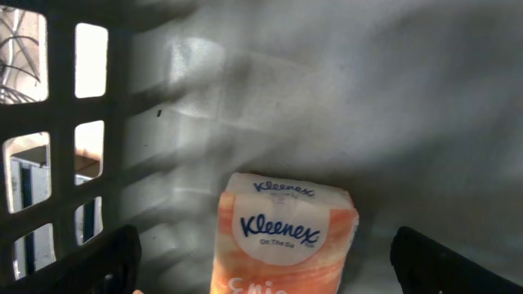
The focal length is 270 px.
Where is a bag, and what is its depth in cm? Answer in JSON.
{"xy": [288, 220], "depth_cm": 9.7}
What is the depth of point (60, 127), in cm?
8.8
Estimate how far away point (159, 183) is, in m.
0.127
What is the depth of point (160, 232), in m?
0.134
